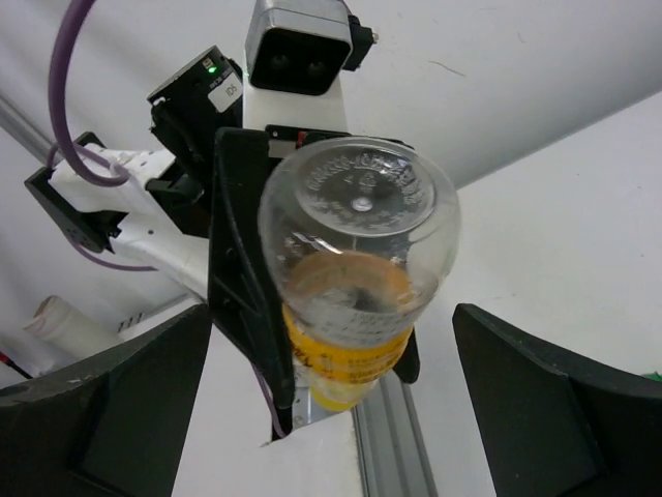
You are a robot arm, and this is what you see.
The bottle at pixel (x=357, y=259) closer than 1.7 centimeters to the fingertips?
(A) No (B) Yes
A
